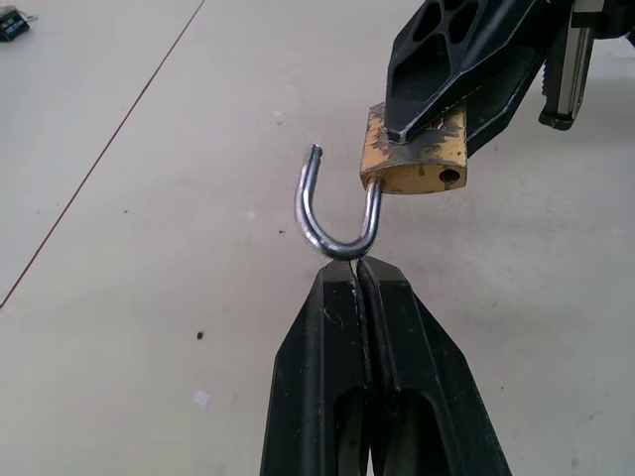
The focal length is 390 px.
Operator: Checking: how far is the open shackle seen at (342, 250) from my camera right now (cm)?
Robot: That's 9.1 cm.
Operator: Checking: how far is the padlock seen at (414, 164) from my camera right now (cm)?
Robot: That's 9.0 cm.
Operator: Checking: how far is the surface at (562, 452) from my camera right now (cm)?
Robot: That's 13.5 cm.
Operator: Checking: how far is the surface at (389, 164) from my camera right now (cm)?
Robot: That's 9.3 cm.
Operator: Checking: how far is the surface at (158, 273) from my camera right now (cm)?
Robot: That's 18.1 cm.
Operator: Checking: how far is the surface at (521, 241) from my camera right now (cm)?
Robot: That's 19.1 cm.
